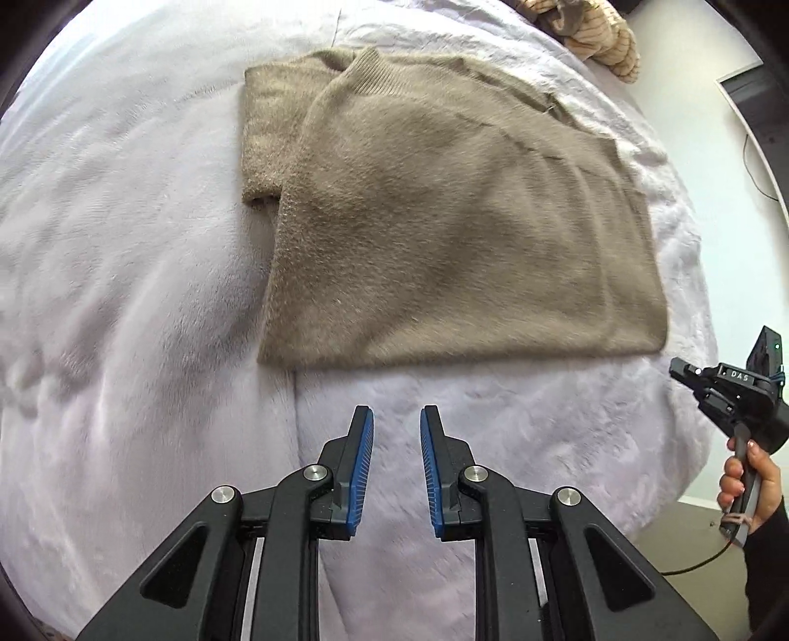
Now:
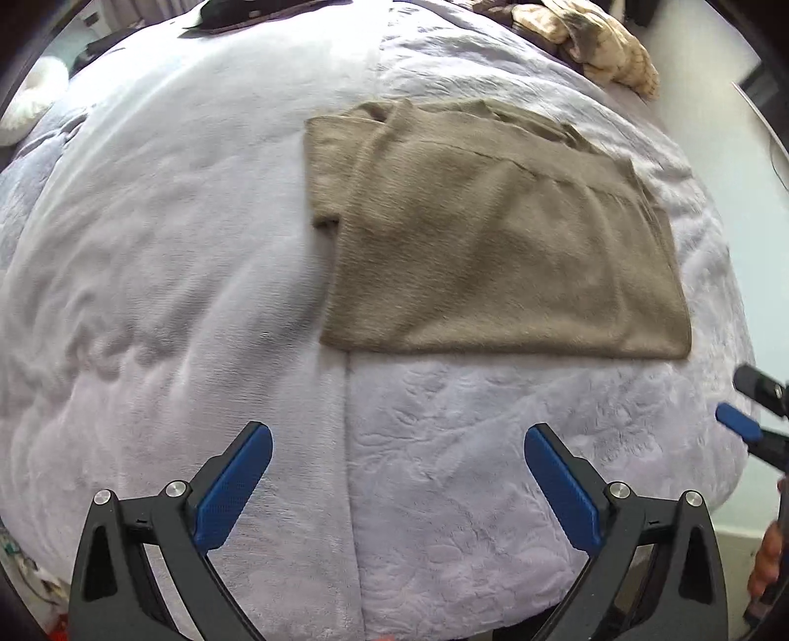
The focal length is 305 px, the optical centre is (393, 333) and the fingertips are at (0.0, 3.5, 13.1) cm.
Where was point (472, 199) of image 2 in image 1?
[451, 170]
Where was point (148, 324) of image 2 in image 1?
[55, 348]
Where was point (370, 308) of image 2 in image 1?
[320, 315]
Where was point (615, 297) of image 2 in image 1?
[601, 291]
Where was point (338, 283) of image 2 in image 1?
[277, 284]
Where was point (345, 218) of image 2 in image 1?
[286, 192]
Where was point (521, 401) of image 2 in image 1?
[503, 415]
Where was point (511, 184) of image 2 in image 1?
[496, 155]
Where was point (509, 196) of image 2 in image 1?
[494, 169]
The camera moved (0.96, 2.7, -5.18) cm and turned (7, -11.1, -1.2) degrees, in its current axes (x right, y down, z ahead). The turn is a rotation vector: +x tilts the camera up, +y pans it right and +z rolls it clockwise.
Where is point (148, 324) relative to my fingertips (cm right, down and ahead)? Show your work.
Match in image 1: (55, 348)
Lens distortion: too large to triangulate
Depth by eye ≈ 18.9 cm
Right of the camera ≈ -20.0 cm
Down from the camera ≈ -0.8 cm
From the fingertips = (right, down, depth) − fingertips = (-20.0, -0.8, 18.9) − (0.0, 3.5, 13.1) = (-20.0, -4.3, 5.8) cm
Between the fingers? no
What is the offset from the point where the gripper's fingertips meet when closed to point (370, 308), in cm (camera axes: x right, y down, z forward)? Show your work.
Match in image 1: (320, 315)
Lens distortion: small
Without the rotation = (320, 315) rotated by (-7, 11.1, 1.2) degrees = (380, 352)
Parallax in y = 352 − 308 = 44 px
Pixels from centre = 352 − 333 = 19 px
Depth = (focal length × move down − pixels from centre × move ahead) ÷ parallax = (305 × 2.7 − 19 × (-5.18)) ÷ 44 = (823.5 − (-98.42)) ÷ 44 = 921.92 ÷ 44 = 21.0 cm
Right of the camera = (x − centre x) × depth ÷ focal length = (370 − 393) × 21.0 ÷ 305 = -1.6 cm
Down from the camera = (y − centre y) × depth ÷ focal length = (308 − 333) × 21.0 ÷ 305 = -1.7 cm
From the fingertips = (right, down, depth) − fingertips = (-1.6, -1.7, 21.0) − (0.0, 3.5, 13.1) = (-1.6, -5.2, 7.9) cm
Between the fingers? no
